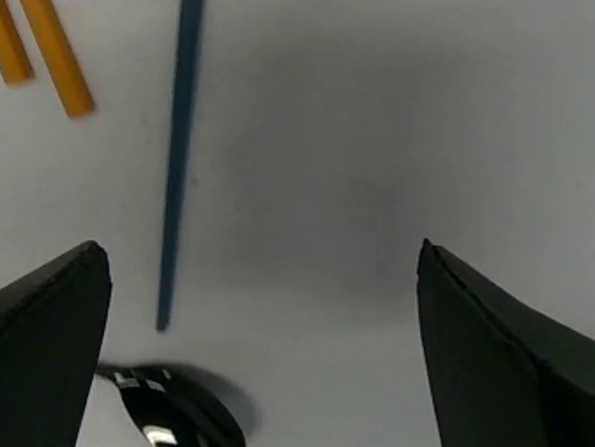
Seen from the wrist camera, the black spoon at x=182, y=421 is offset from the fingertips by 3.3 cm to the left.
To be level with the black spoon at x=182, y=421, the gripper must still advance 0.9 cm.
